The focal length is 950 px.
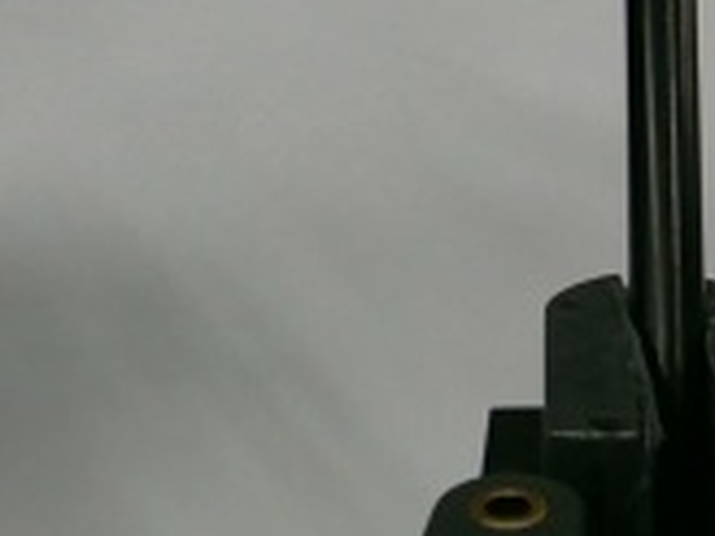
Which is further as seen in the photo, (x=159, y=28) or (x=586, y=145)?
(x=159, y=28)

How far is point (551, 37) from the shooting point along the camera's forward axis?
39.2cm

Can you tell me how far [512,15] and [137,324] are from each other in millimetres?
212

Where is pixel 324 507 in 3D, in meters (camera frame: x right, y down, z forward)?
(-0.007, 0.059, 0.236)

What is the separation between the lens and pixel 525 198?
31.3 cm

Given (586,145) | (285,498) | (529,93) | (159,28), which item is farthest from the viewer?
(159,28)

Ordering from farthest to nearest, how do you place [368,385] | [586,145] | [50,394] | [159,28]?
1. [159,28]
2. [586,145]
3. [50,394]
4. [368,385]

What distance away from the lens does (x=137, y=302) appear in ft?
1.010

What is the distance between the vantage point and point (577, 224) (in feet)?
0.978

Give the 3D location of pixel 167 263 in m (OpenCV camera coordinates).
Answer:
(-0.057, -0.001, 0.319)

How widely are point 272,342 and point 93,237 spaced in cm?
8.5

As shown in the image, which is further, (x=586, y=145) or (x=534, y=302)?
(x=586, y=145)

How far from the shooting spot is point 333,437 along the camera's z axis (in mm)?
252

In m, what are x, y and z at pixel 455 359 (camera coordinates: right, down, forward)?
(0.028, 0.026, 0.265)

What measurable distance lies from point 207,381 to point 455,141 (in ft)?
0.420

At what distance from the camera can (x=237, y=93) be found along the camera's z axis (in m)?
0.394

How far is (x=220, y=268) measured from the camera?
0.313 meters

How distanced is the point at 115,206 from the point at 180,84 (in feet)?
0.258

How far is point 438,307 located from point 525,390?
4.3 cm

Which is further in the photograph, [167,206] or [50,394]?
[167,206]

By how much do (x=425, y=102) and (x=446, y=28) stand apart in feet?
0.189

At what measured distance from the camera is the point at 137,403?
27.5cm

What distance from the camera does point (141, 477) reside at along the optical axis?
0.255 meters
